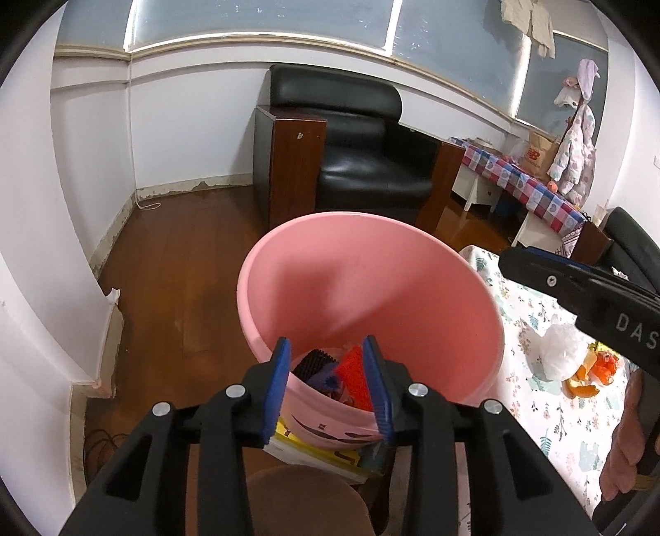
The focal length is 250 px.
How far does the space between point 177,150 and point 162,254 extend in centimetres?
75.0

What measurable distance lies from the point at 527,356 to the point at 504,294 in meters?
0.096

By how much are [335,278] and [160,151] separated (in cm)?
154.6

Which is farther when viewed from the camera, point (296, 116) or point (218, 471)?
point (296, 116)

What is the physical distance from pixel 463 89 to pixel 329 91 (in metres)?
1.197

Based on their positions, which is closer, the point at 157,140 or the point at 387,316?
the point at 387,316

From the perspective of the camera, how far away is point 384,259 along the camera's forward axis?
0.986 ft

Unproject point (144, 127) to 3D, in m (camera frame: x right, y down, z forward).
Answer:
(-1.084, -0.902, 0.995)

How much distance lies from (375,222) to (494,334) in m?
0.173

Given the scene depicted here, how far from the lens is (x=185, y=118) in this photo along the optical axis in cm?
108.5

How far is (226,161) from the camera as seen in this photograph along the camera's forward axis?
54.70 inches

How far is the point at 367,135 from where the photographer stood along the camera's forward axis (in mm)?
1236

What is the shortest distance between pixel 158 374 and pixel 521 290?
2.802ft

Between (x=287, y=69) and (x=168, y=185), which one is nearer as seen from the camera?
(x=287, y=69)

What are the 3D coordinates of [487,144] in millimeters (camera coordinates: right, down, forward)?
(1385, -1185, 1668)

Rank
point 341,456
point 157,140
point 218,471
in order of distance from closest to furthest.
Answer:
1. point 218,471
2. point 341,456
3. point 157,140

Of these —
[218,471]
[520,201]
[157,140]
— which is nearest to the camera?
[218,471]

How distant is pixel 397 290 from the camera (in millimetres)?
312

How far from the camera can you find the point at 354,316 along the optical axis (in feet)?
1.177

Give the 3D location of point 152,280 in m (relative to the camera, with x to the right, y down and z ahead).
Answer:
(-0.690, 0.000, 0.822)

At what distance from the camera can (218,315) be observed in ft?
2.531

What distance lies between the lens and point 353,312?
1.165 ft

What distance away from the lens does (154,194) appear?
4.273 feet
